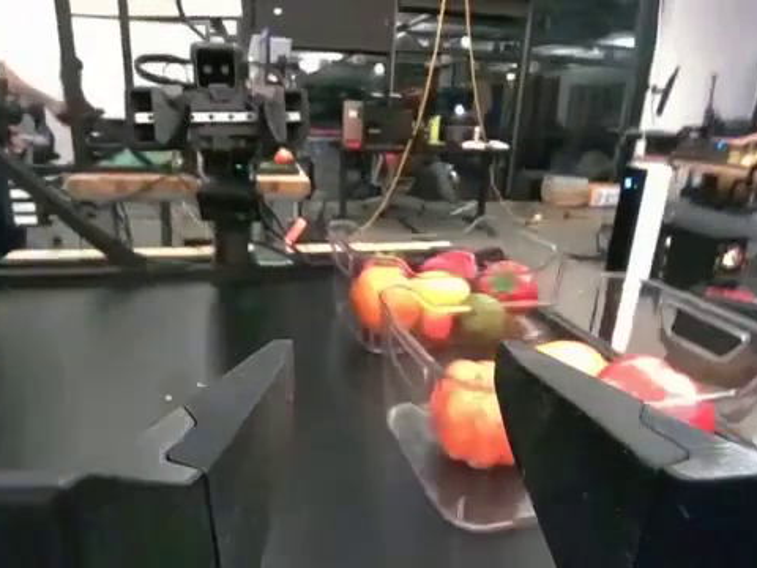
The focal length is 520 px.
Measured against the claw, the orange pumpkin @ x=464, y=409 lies right.
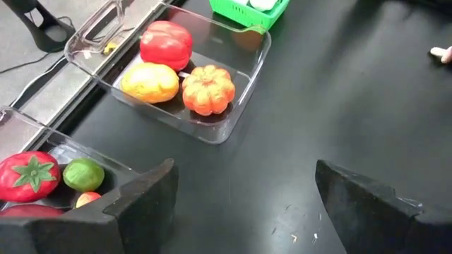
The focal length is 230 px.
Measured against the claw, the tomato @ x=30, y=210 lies left.
